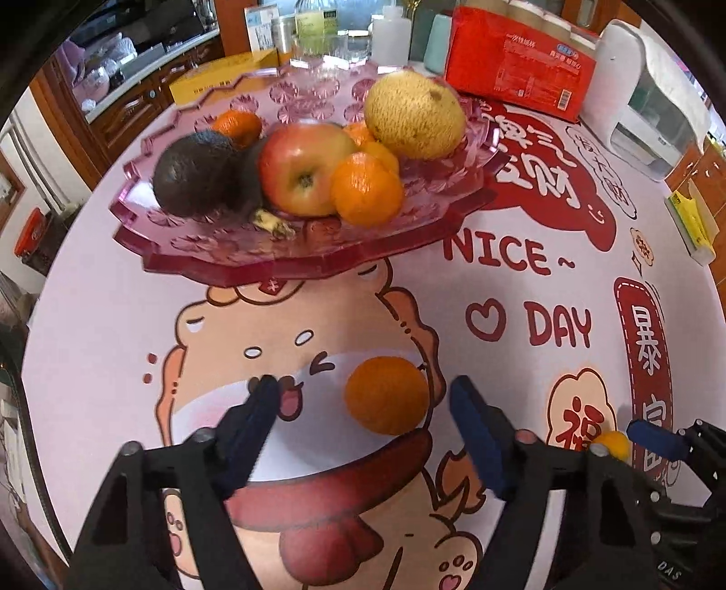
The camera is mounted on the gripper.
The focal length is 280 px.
(1) How far is the point at (482, 489) located from the point at (231, 309)?
[1] 0.188 m [2] 0.040 m [3] 0.087 m [4] 0.406 m
Solution: [1] 0.188 m
(2) Where along the depth axis is the point at (482, 489), counting from the camera?
[1] 0.268 m [2] 0.124 m
Solution: [2] 0.124 m
(3) How far away from the viewer does the point at (219, 157) sit?
[1] 0.062 m [2] 0.132 m [3] 0.282 m
Solution: [2] 0.132 m
(4) Is the point at (231, 309) more distant from the camera than 0.31 m?
[1] No [2] Yes
Solution: [1] No
(5) Let me know whether the point at (297, 160) is farther from the camera than 0.1 m.
[1] Yes [2] No
Solution: [1] Yes
(6) What's the camera depth reading for the point at (203, 272)?
[1] 0.095 m [2] 0.134 m
Solution: [1] 0.095 m
(7) Less than 0.4 m between the lens and the point at (589, 335)?
[1] Yes [2] No
Solution: [1] Yes
(8) Along the viewing direction, how far away is the point at (284, 371)?
[1] 0.151 m [2] 0.424 m [3] 0.090 m [4] 0.253 m
Solution: [1] 0.151 m
